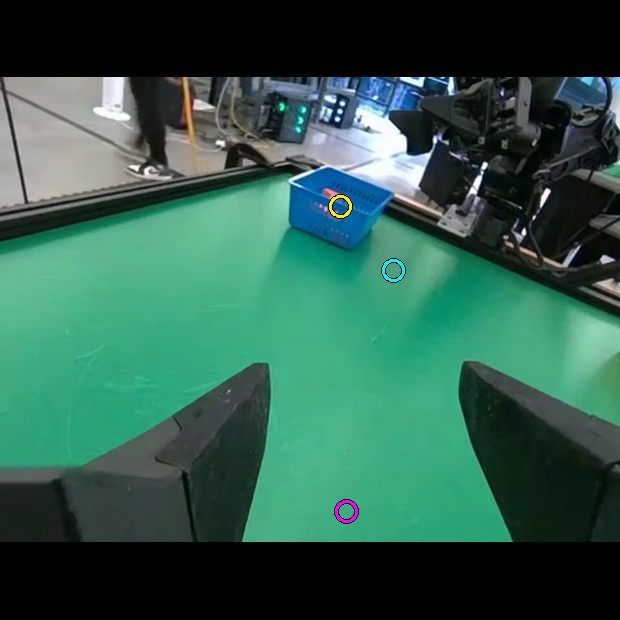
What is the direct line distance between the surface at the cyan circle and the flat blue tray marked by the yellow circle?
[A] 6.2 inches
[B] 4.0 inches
B
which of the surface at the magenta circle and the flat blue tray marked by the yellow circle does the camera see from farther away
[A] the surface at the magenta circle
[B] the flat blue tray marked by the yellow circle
B
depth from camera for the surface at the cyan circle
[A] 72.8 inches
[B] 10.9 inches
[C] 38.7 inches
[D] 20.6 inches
D
